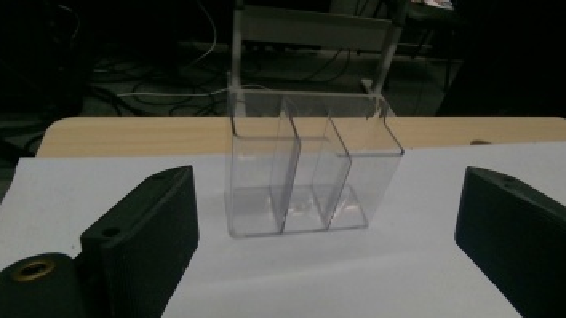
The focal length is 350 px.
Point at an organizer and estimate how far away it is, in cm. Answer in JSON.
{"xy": [315, 152], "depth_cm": 23.9}
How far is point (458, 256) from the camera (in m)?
0.312
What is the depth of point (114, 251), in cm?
6.4
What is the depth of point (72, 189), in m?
0.287
